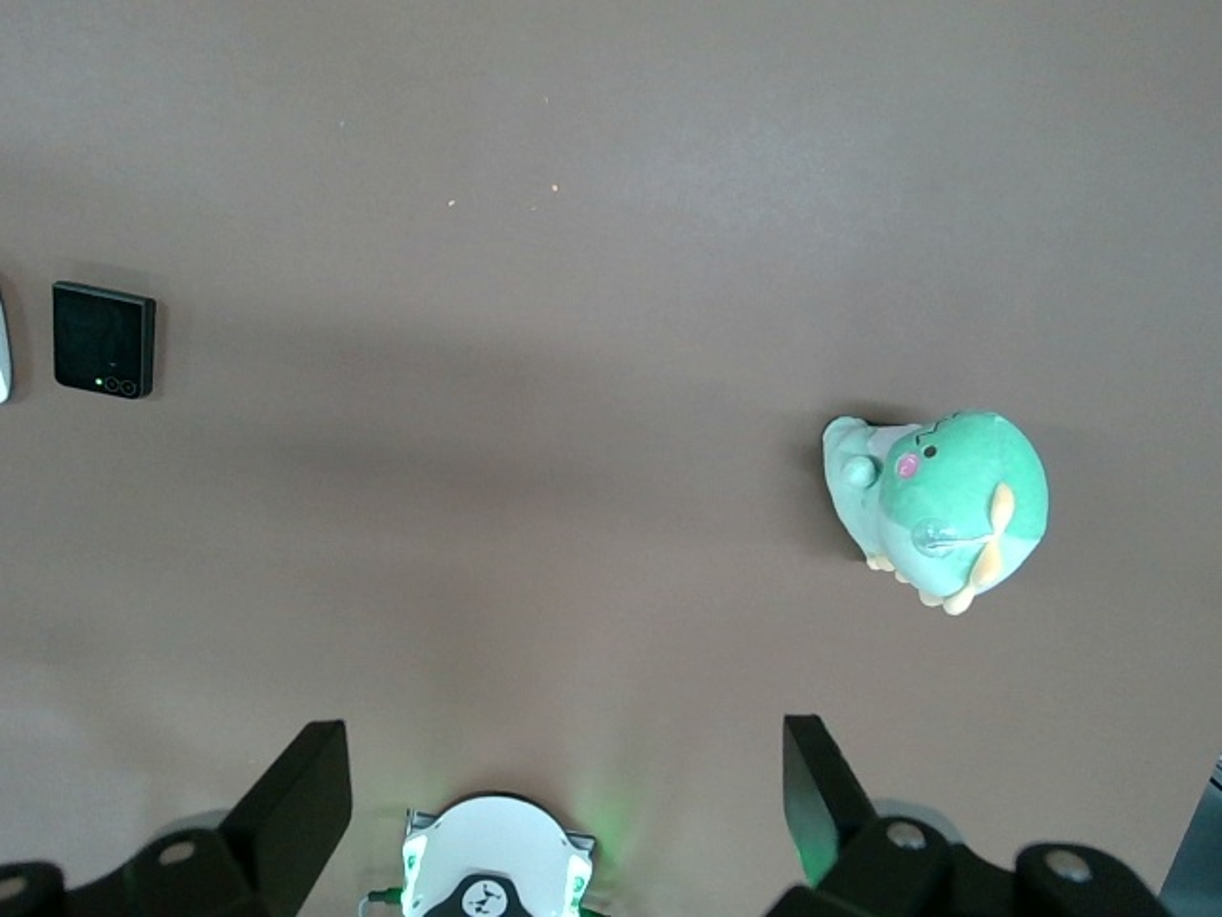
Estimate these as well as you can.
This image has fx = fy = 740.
Input: Before the grasp: does the phone located at (102, 339) fit within a 100 mm grip aperture?
Output: Yes.
Input: What depth does the camera see the mouse located at (6, 363) at (mm)?
Output: I'd say 605 mm.
